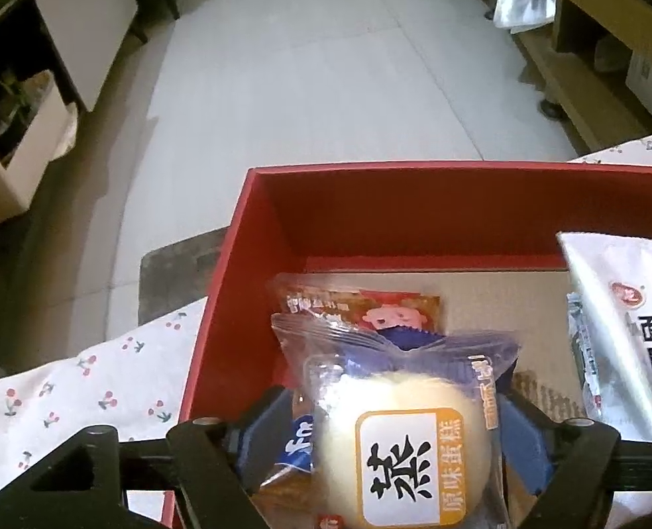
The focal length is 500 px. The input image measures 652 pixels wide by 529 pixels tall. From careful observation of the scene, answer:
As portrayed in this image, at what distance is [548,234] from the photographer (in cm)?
23.3

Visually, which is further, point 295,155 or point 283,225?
point 295,155

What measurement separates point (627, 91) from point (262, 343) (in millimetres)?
636

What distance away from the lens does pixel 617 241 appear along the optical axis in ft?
0.64

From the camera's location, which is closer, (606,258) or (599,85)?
(606,258)

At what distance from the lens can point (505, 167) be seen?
0.21m

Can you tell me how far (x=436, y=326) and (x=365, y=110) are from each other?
0.69 meters

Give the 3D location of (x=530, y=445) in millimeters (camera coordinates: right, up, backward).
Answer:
(47, -43, -104)

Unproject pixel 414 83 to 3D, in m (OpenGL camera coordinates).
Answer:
(0.158, 0.344, -0.878)

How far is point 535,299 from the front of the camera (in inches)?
9.36

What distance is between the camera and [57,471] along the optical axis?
0.08m

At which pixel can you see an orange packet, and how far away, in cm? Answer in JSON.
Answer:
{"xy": [358, 311], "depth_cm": 22.5}

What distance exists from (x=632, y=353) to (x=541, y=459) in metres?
0.09

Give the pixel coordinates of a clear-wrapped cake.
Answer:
(405, 457)

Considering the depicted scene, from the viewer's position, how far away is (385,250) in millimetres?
261

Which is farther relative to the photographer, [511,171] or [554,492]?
[511,171]

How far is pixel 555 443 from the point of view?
0.10 m

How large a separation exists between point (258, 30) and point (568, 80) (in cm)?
82.7

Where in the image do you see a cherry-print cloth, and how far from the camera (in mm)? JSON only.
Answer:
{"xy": [67, 400], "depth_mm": 247}

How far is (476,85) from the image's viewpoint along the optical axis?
2.770 feet

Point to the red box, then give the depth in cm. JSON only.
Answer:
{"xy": [504, 222], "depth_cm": 23.1}
